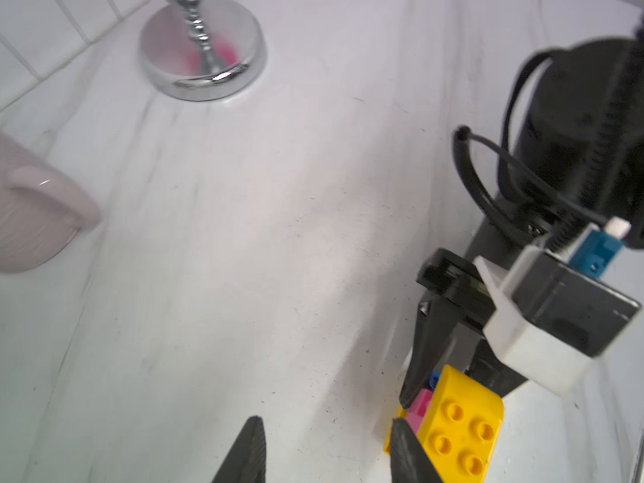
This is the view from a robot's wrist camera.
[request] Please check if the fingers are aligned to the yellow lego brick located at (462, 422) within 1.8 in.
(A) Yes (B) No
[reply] B
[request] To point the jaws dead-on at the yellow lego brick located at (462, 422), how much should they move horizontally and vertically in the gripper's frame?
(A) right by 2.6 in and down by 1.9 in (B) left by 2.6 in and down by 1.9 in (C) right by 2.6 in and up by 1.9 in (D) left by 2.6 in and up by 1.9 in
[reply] A
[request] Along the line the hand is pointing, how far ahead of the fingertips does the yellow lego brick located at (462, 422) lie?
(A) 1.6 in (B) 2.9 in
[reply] A
